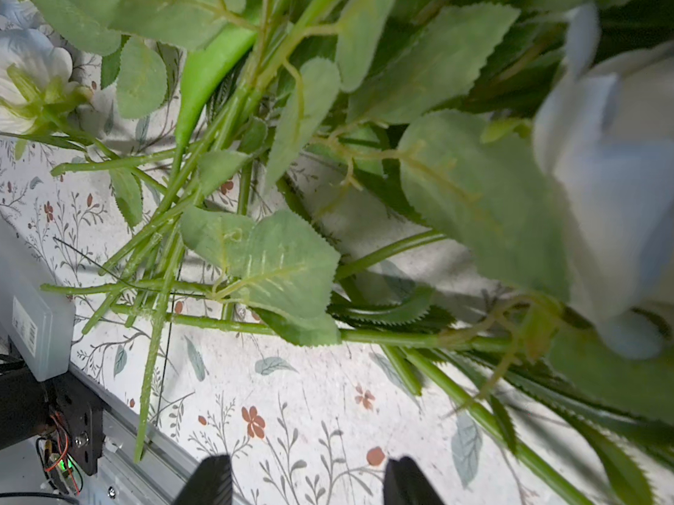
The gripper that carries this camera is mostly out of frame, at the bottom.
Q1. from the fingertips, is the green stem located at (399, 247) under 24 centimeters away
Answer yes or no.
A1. Yes

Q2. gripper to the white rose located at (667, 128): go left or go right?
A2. right

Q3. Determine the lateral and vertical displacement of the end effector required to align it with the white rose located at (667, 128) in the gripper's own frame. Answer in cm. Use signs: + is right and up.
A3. (6.4, 7.2)

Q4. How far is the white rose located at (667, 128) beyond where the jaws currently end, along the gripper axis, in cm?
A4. 1.3

